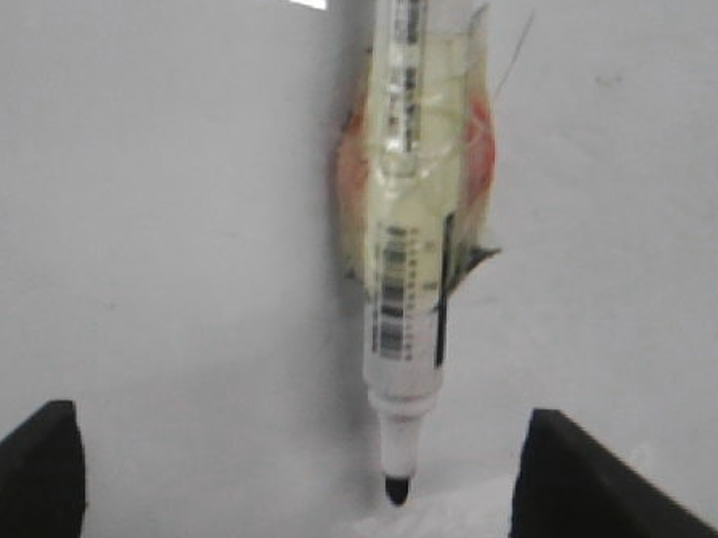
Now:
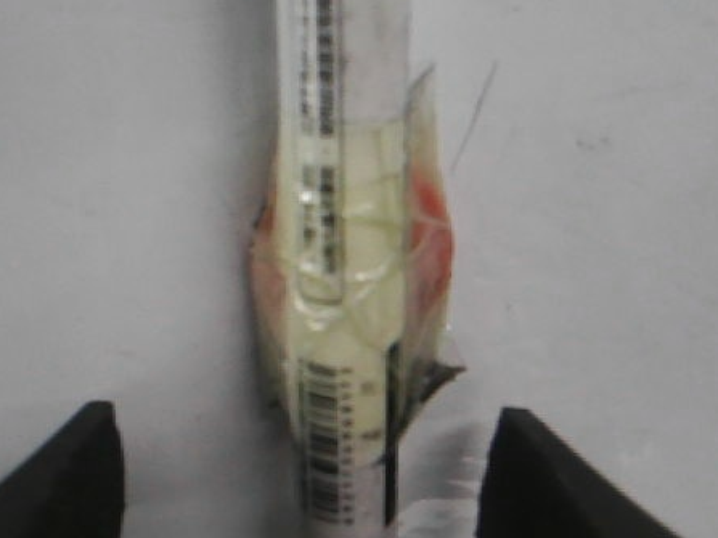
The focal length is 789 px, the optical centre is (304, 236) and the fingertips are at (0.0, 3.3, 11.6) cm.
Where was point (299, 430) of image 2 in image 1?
[373, 285]
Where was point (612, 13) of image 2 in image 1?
out of view
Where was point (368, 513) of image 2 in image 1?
[424, 351]
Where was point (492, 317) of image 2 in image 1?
[522, 221]
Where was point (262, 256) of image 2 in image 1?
[349, 151]
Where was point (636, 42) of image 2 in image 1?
out of view
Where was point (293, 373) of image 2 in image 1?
[370, 238]
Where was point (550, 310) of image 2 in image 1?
[569, 218]
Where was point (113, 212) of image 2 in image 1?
[229, 120]
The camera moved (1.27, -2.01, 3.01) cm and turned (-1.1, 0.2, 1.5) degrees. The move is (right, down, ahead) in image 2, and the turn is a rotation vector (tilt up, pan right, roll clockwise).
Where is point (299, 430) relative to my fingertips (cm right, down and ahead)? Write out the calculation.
Match in image 1: (373, 285)
Lens distortion: small
Without the rotation = (373, 285) rotated by (1.1, -0.2, -1.5) degrees = (371, 268)
Parallax in y = 268 - 430 = -162 px
Pixels from centre = 268 - 236 = 32 px
Depth = (focal length * move down - pixels from centre * move ahead) / parallax = (789 * (-2.01) - 32 * 3.01) / (-162) = (-1585.89 - 96.32) / (-162) = -1682.21 / (-162) = 10.4 cm
Right of the camera = (x - centre x) * depth / focal length = (299 - 304) * 10.4 / 789 = -0.1 cm
Down from the camera = (y - centre y) * depth / focal length = (430 - 236) * 10.4 / 789 = 2.6 cm
From the fingertips = (right, down, depth) - fingertips = (-0.1, 2.6, 10.4) - (0.0, 3.3, 11.6) = (-0.1, -0.7, -1.2) cm
If I closed now, would that point be between the fingertips? maybe
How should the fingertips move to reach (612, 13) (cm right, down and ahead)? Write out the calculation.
Match in image 1: out of view, so can't triangulate
Estimated depth ≈ 11.9 cm
Right of the camera = (x - centre x) * depth / focal length = (612 - 304) * 11.9 / 789 = 4.6 cm
Down from the camera = (y - centre y) * depth / focal length = (13 - 236) * 11.9 / 789 = -3.4 cm
From the fingertips = (right, down, depth) - fingertips = (4.6, -3.4, 11.9) - (0.0, 3.3, 11.6) = (4.6, -6.7, 0.3) cm
If I closed now, would that point be between the fingertips? no
